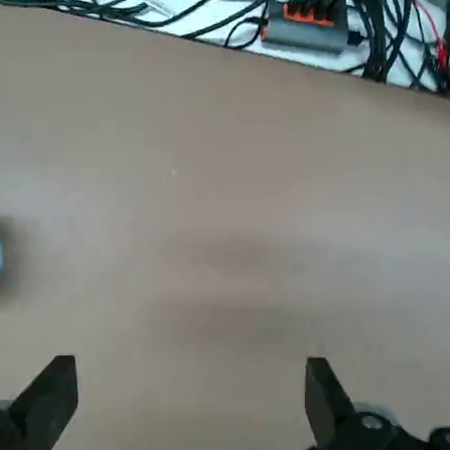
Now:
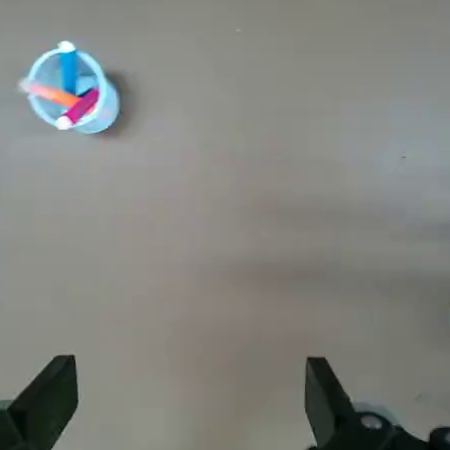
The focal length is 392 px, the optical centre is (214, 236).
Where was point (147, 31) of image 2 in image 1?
[48, 166]
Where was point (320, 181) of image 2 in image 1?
[276, 364]
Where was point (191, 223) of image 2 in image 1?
[98, 426]
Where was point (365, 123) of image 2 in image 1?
[332, 290]
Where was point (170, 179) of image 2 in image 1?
hidden
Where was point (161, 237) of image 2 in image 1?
hidden
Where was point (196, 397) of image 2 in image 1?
out of view
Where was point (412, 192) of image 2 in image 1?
[390, 376]
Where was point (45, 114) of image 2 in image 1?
out of view
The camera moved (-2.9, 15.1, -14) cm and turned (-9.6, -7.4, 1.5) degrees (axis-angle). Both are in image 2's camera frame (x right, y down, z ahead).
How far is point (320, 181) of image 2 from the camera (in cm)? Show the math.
Match in image 1: (276, 364)
Lens distortion: small
Corrected for the turn = (276, 364) rotated by (9.6, 7.4, -1.5) degrees = (328, 295)
Shift in y = 295 - 181 = 114 px
Pixels from centre = 295 - 236 = 59 px
Depth = (focal length * move down - pixels from centre * move ahead) / shift = (392 * 15.1 - 59 * (-14)) / 114 = (5919.2 - (-826)) / 114 = 6745.2 / 114 = 59.2 cm
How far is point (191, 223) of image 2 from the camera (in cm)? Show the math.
Match in image 1: (98, 426)
Lens distortion: small
Corrected for the turn = (98, 426) rotated by (9.6, 7.4, -1.5) degrees = (161, 348)
Shift in y = 348 - 223 = 125 px
Pixels from centre = 348 - 236 = 112 px
Depth = (focal length * move down - pixels from centre * move ahead) / shift = (392 * 15.1 - 112 * (-14)) / 125 = (5919.2 - (-1568)) / 125 = 7487.2 / 125 = 59.9 cm
